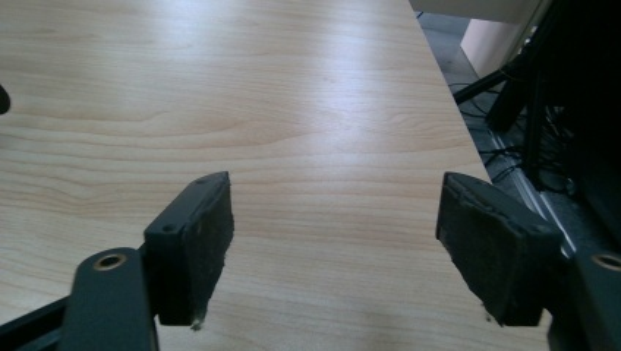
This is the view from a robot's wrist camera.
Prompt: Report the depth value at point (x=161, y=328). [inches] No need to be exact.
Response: 4 inches or so.

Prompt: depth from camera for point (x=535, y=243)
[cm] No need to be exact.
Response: The camera is 6 centimetres from point (x=535, y=243).

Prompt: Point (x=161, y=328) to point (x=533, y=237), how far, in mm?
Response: Approximately 118 millimetres.

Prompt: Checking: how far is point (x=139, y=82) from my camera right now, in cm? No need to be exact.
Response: Close to 22 centimetres.

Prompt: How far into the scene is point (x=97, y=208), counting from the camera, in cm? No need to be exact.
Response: Around 15 centimetres.

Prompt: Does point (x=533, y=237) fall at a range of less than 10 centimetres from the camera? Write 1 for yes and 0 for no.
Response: 1

